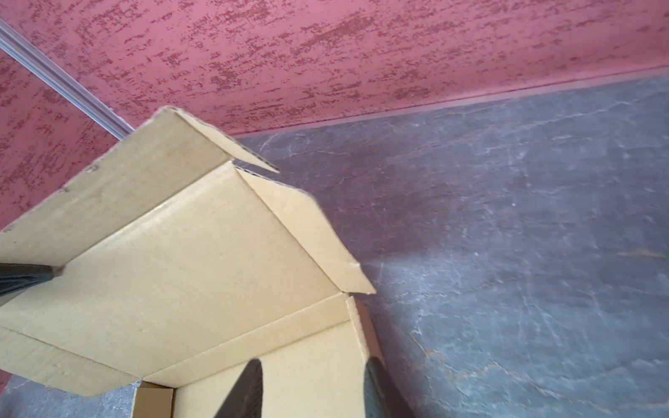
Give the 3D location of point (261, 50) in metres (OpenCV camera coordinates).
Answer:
(-0.113, -0.225, 0.428)

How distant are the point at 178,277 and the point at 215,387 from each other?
7.37 inches

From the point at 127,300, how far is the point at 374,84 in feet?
1.309

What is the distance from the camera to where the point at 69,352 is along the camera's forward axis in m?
0.247

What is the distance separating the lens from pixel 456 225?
0.318 metres

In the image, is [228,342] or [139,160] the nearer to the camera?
[139,160]

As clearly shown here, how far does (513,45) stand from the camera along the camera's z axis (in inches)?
13.73

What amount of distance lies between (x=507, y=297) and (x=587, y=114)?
207 mm

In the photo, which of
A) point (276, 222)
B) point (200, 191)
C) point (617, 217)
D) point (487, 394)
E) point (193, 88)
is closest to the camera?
point (200, 191)

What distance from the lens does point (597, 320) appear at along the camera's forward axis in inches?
9.41

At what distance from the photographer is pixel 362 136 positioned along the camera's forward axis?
1.446 feet

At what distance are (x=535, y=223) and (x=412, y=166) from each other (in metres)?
0.142

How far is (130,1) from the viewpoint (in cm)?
40.5

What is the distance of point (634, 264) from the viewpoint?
248 mm

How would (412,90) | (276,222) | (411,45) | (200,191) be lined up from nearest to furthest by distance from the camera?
(200,191), (276,222), (411,45), (412,90)

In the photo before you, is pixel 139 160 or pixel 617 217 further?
pixel 617 217

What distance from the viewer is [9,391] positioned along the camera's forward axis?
479 mm

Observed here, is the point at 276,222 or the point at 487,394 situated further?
the point at 487,394

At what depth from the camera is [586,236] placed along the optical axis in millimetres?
270

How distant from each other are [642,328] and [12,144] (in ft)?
3.218

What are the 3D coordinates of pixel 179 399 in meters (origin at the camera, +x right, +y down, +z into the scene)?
(-0.195, 0.224, 0.334)

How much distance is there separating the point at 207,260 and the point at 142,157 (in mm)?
90

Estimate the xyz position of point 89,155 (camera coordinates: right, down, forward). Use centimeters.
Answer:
(-62.0, -12.6, 66.0)
